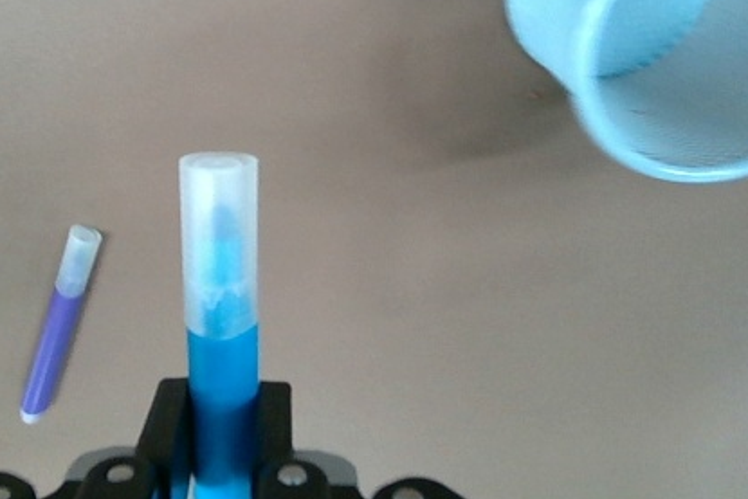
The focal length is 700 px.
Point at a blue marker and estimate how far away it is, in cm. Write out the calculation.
Position in the image: (220, 181)
Endpoints: (189, 376), (258, 376)
Span in pixels = 258 − 189 = 69 px
Real span ≈ 1.4 cm
Distance from the camera = focal length × real span ÷ span in pixels = 700 × 1.4 ÷ 69 = 14.2 cm
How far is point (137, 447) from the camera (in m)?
0.13
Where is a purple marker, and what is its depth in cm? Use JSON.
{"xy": [83, 240], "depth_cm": 34.8}
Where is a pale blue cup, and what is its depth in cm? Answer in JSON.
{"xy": [685, 9], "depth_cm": 28.8}
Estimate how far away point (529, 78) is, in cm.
31.0
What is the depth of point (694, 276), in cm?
34.9
